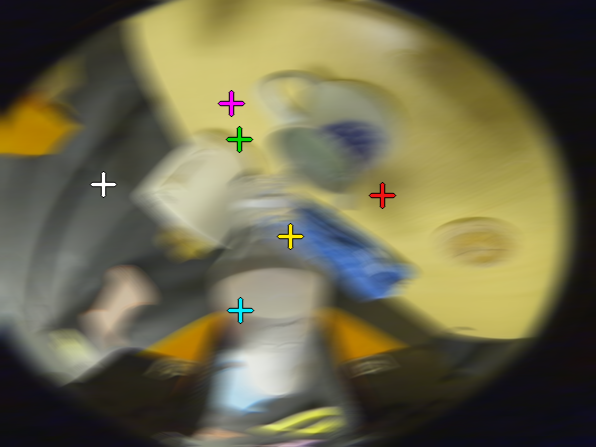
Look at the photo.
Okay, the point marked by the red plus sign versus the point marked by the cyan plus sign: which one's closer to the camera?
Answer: point marked by the cyan plus sign
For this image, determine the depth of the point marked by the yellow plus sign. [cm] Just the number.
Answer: 10.3
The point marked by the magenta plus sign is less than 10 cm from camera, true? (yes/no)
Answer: no
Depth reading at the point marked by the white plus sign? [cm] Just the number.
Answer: 28.7
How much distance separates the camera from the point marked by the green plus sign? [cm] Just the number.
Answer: 25.9
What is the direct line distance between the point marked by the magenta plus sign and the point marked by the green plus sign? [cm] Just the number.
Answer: 7.2
